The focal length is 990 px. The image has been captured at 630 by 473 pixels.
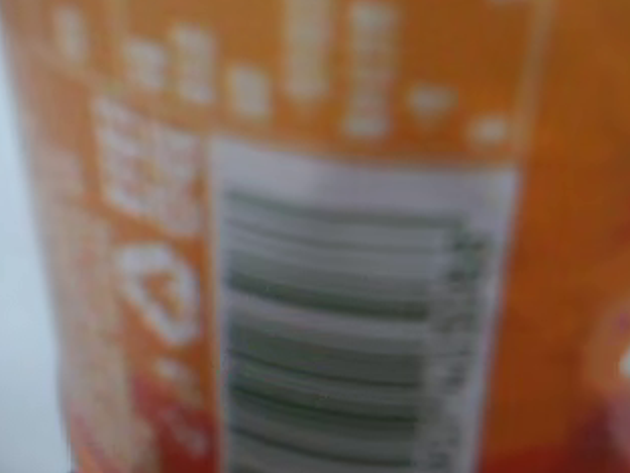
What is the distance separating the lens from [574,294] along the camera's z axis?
0.182 feet

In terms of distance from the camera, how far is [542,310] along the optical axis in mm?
55

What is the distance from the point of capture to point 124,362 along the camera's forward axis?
6.6 cm

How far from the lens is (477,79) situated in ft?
0.153

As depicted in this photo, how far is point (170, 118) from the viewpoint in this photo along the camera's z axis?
2.05 inches

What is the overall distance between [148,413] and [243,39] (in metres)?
0.030

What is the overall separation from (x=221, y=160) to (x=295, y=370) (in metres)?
0.013

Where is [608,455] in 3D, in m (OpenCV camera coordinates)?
(0.020, 0.015, 0.068)

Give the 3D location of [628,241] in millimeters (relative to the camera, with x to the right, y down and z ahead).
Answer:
(18, 0, 56)

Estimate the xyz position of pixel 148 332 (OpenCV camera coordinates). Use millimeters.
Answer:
(-10, 6, 62)

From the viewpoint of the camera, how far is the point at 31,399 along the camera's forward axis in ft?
0.826

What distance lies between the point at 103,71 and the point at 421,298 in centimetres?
2.1

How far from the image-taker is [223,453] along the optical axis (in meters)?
0.063

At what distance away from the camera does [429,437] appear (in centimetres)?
5.8

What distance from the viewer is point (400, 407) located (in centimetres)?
5.7

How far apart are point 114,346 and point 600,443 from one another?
33 mm

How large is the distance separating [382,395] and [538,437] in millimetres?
11
